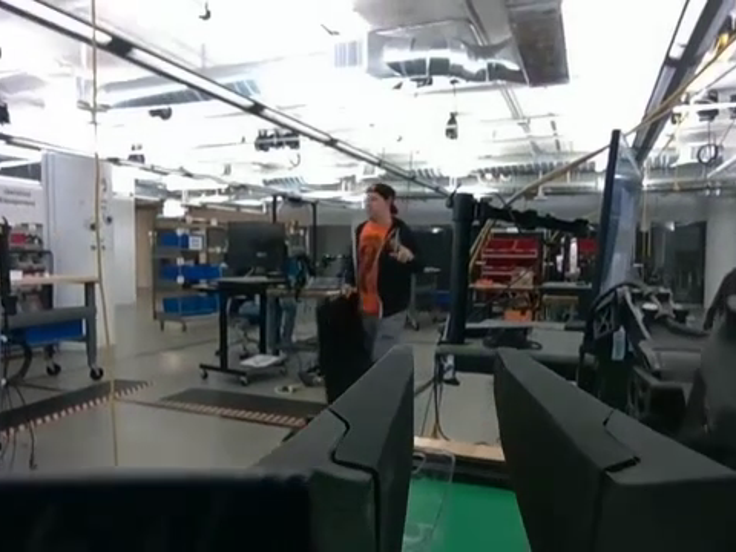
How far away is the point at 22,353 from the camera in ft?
12.189

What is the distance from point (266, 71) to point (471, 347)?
12.432 feet

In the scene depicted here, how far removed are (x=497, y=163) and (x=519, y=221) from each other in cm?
445.7

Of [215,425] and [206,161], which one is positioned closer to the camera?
[215,425]

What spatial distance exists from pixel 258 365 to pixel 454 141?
3150 mm

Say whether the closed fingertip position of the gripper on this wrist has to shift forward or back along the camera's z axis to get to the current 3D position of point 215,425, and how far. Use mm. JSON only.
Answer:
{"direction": "forward", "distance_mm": 3412}

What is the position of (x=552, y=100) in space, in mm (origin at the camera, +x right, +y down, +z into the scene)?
(1752, -1665, 4571)

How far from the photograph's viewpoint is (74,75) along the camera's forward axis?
4822 mm

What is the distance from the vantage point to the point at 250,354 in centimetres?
511.6

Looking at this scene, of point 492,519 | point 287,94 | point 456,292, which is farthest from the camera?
point 287,94

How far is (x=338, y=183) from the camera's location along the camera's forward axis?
6.094m

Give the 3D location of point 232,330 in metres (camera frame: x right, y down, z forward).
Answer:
(-1.358, 0.551, 5.148)

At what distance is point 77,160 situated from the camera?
533.1 centimetres

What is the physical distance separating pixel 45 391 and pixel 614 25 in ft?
16.642

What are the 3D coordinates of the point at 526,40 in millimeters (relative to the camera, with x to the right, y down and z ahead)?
(1115, -1653, 3399)

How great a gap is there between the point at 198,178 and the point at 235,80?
1779 mm

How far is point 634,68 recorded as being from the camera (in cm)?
380.4

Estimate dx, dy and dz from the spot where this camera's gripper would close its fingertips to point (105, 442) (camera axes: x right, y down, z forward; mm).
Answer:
(-1651, 1018, 3107)

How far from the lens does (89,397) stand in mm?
4086

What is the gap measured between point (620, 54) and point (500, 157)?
6.236ft

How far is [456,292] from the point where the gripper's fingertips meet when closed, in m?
1.197

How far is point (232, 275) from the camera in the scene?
475.5 centimetres

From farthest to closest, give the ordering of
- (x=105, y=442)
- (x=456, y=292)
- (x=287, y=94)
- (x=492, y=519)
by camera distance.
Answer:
1. (x=287, y=94)
2. (x=105, y=442)
3. (x=456, y=292)
4. (x=492, y=519)

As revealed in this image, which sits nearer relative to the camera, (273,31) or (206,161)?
(273,31)

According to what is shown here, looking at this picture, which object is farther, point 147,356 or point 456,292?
point 147,356

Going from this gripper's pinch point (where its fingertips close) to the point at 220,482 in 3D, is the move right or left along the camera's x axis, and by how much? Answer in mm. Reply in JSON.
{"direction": "left", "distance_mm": 30}

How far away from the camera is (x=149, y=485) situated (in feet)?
0.118
